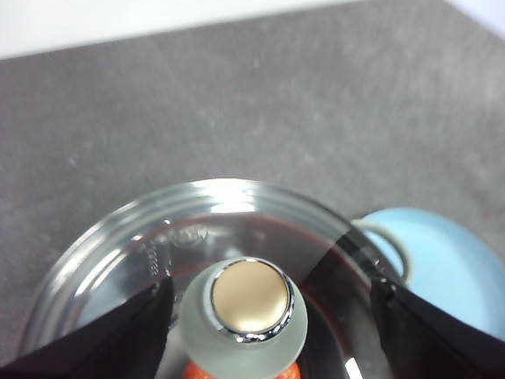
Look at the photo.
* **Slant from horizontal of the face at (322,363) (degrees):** 12
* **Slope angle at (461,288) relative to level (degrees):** 4
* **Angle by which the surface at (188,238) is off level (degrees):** 57
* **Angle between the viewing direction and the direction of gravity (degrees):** 40
